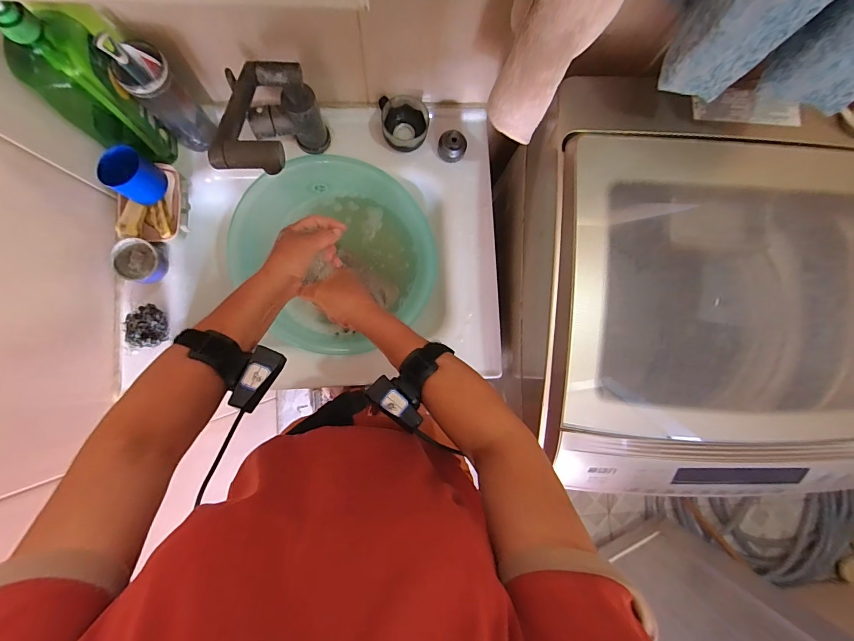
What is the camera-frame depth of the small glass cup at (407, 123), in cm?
63.3
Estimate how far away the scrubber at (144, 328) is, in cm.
58.3
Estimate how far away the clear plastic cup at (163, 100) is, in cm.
52.8
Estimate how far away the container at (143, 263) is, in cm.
58.9
